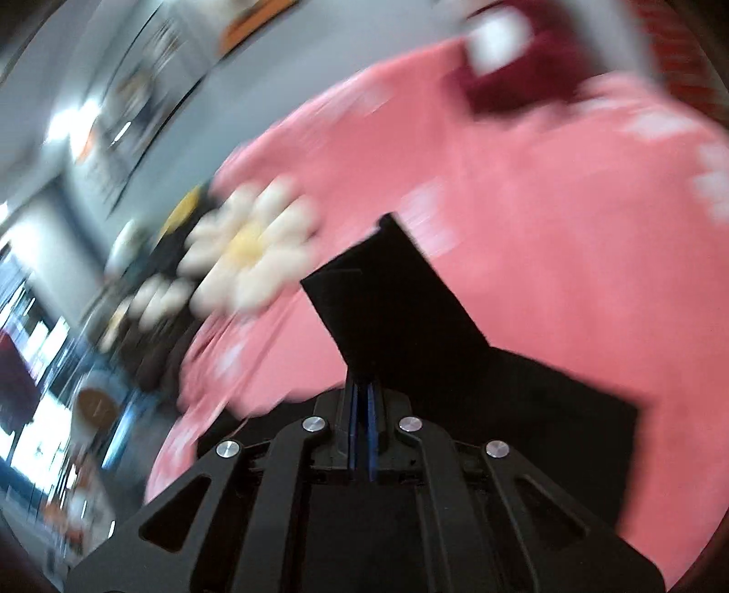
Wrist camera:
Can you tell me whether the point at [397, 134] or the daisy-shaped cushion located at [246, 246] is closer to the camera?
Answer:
point at [397, 134]
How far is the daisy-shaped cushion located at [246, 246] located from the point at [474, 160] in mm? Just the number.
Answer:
758
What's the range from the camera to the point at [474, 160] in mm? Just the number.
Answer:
608
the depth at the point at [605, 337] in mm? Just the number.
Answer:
250
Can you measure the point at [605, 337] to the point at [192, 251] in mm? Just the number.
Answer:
1132
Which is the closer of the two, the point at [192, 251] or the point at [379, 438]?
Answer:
point at [379, 438]
